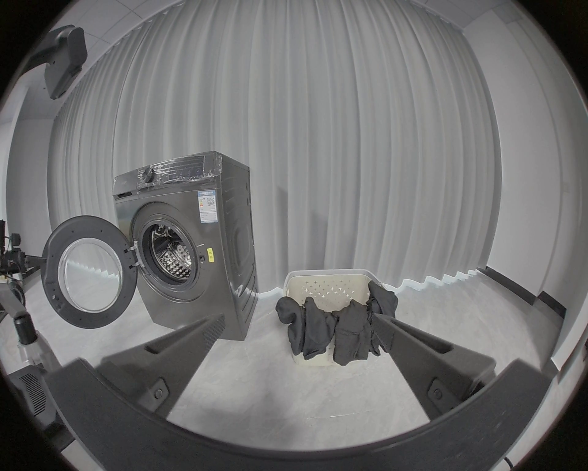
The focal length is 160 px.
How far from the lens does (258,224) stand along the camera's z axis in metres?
0.954

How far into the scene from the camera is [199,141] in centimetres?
85.2

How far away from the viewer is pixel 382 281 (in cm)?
106.2

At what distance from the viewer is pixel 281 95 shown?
0.732 metres

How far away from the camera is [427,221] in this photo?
36.18 inches

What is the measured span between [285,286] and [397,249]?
0.849 m

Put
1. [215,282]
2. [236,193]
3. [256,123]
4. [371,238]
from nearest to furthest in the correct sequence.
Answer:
[215,282] → [236,193] → [256,123] → [371,238]

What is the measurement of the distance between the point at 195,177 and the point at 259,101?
2.190 ft

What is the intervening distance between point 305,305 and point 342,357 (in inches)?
9.47

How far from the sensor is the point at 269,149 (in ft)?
2.859

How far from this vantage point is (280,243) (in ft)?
3.416

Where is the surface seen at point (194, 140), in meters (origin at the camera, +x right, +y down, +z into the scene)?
(-0.654, -0.613, 0.826)

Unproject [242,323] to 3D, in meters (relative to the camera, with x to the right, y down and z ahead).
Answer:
(-0.256, 0.431, 0.695)

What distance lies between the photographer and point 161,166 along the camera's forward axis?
1.498 feet

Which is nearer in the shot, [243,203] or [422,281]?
[243,203]

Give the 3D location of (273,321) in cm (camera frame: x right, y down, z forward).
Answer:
(-12.4, 50.5, 86.0)

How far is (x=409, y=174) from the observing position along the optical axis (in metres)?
0.834

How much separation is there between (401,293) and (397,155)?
97.2cm

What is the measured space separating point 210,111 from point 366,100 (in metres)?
1.006

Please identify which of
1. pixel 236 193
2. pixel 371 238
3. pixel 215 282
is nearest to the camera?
pixel 215 282

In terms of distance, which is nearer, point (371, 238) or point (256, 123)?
point (256, 123)

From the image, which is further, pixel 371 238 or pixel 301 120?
pixel 371 238

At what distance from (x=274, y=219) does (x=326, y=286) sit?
20.81 inches
